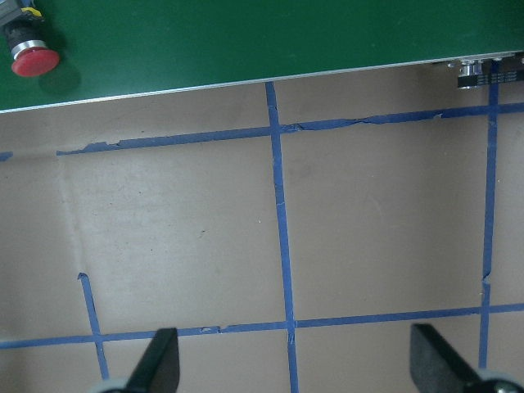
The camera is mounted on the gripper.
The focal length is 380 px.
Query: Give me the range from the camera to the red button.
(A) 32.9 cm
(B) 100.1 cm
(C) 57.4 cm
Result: (A) 32.9 cm
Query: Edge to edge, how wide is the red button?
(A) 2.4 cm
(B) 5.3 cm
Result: (A) 2.4 cm
